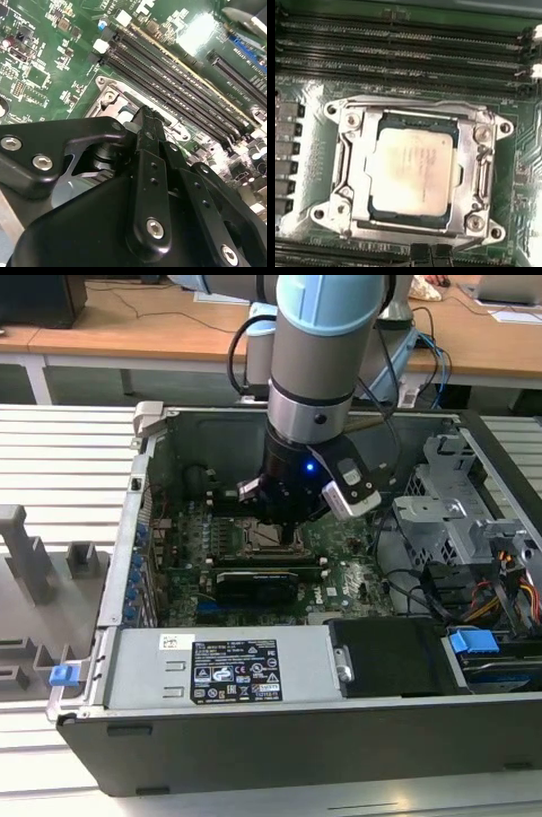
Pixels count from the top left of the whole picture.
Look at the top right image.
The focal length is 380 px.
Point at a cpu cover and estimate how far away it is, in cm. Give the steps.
Pixel: (484, 170)
Endpoints: (398, 243), (409, 100)
Apparent span = √((409 − 398)² + (243 − 100)²) = 143 px
True span ≈ 7.5 cm
Depth = focal length × true span ÷ apparent span = 380 × 7.5 ÷ 143 = 19.9 cm
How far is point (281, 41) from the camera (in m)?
0.205
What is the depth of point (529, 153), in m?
0.204
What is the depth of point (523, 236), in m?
0.200
